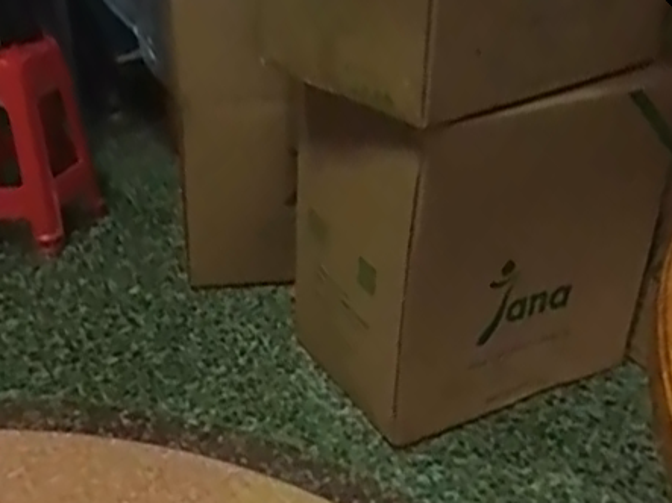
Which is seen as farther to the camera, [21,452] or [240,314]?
[240,314]

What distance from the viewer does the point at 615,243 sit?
1606mm

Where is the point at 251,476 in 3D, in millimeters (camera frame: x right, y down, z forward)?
(-148, 392, 1502)

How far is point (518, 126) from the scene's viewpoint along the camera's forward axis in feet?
4.456

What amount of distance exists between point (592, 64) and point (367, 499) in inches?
31.48

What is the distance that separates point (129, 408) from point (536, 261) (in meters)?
0.813

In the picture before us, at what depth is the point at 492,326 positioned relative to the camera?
1594 mm

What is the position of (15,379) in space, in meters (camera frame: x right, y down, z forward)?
(-0.628, 0.252, 1.674)

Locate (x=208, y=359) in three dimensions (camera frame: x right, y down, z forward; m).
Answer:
(-0.264, 0.224, 1.781)

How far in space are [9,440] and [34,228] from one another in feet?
1.993

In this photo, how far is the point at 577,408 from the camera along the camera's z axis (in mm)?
1711

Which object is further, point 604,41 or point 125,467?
point 125,467

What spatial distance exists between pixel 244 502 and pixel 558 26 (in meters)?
0.910

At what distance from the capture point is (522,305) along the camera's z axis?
160.2 centimetres

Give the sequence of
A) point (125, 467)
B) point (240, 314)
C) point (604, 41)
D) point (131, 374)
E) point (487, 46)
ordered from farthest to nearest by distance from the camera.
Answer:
point (240, 314), point (131, 374), point (125, 467), point (604, 41), point (487, 46)

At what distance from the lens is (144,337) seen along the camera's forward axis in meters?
1.822

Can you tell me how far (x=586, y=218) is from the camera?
61.09 inches

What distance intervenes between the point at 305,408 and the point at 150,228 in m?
0.795

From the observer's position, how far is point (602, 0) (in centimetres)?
131.7

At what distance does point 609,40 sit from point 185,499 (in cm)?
101.3

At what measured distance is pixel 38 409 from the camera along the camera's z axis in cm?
163.5

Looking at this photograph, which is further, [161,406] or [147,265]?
[147,265]

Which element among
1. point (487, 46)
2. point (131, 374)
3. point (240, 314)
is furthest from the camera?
point (240, 314)
